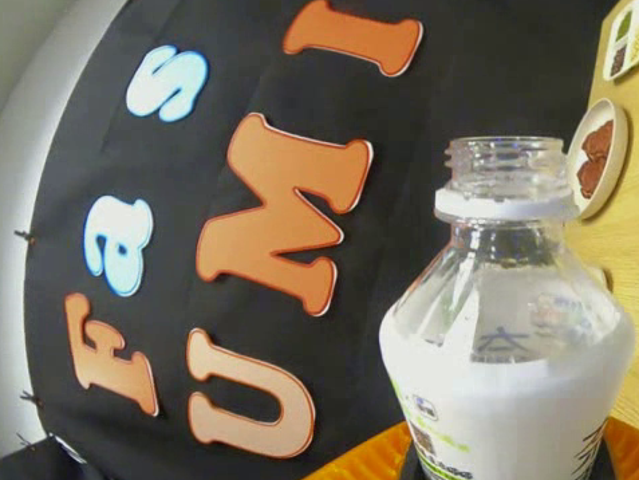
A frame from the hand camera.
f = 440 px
- Figure out whether the point at (343, 301) or the point at (371, 473) is nearer the camera.
A. the point at (343, 301) B. the point at (371, 473)
- B.
- which one is more distant the point at (419, 351) or the point at (385, 77)
A. the point at (385, 77) B. the point at (419, 351)
- A.
- Judging from the image, how far is the point at (343, 301) from the point at (430, 331)?
A. 329mm B. 692mm
- B.
